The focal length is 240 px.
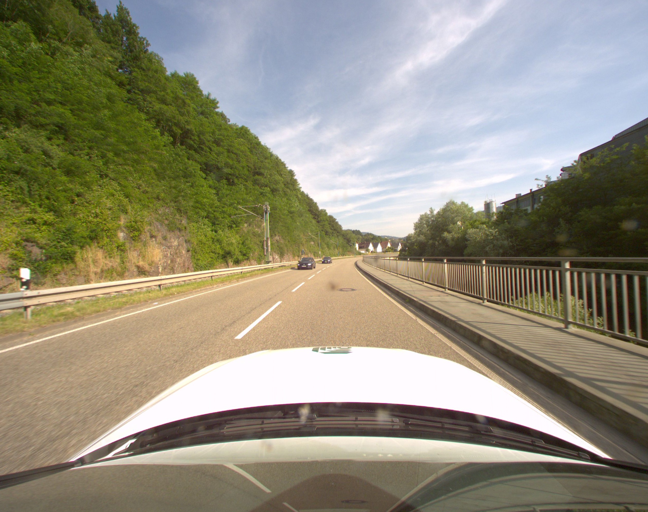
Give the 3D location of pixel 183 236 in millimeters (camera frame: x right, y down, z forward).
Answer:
(-14811, -1804, 24839)

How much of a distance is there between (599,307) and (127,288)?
36.9ft

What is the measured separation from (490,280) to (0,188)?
22.2m

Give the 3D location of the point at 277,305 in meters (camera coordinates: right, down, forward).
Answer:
(-1.60, 1.57, 7.63)

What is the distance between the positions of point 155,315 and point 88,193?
50.2 ft

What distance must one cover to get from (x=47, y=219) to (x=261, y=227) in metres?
36.3

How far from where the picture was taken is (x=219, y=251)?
30.9 m

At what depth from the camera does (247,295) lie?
9.73 metres

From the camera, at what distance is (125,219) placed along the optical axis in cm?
1829

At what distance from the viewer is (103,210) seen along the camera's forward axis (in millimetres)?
16488

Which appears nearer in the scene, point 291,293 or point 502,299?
point 502,299

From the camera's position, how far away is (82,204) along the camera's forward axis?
1559 cm

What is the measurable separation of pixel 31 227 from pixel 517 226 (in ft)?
139

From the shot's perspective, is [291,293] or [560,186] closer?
[291,293]

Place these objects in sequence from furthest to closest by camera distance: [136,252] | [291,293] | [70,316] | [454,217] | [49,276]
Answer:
[454,217] > [136,252] > [49,276] > [291,293] > [70,316]

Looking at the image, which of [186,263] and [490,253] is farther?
[490,253]

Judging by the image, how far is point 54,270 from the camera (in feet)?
43.6

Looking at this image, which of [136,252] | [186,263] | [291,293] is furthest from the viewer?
[186,263]

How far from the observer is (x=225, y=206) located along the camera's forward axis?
116ft

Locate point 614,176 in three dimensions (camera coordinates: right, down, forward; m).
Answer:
(28.94, -7.82, 24.57)

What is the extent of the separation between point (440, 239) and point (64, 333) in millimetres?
57550

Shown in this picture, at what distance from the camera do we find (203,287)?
11.4 m

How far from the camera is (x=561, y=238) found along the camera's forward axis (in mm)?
25880
